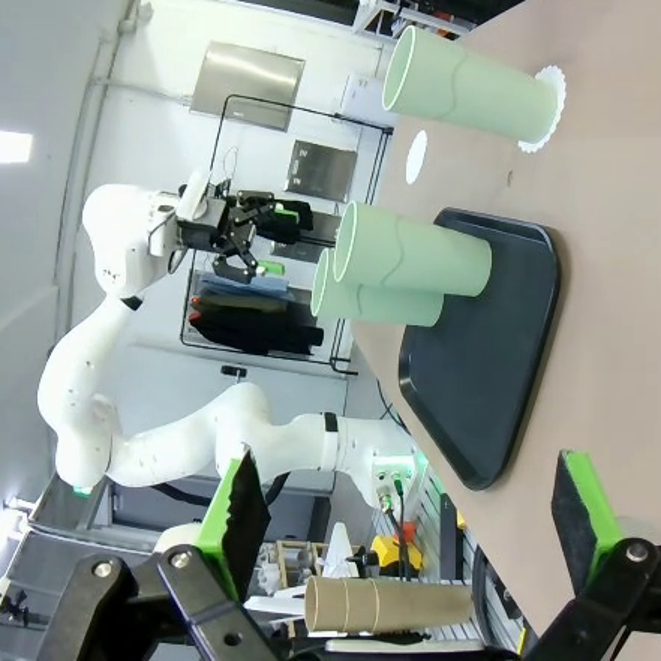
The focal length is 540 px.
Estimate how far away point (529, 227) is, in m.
0.489
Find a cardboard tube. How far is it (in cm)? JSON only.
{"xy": [339, 604], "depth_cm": 69.3}
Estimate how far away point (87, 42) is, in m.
3.023
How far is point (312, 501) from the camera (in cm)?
484.1
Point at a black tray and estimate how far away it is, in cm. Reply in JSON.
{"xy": [469, 369], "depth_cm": 58.9}
